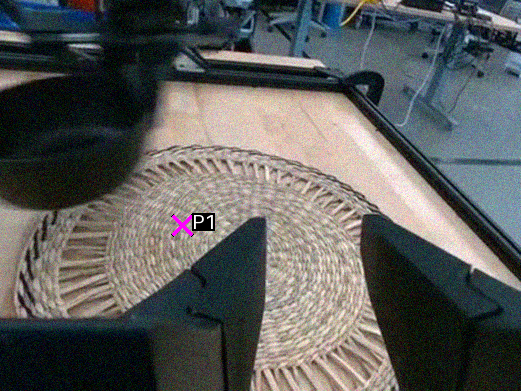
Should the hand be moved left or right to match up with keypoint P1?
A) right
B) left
B
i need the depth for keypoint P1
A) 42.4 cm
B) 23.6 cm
A
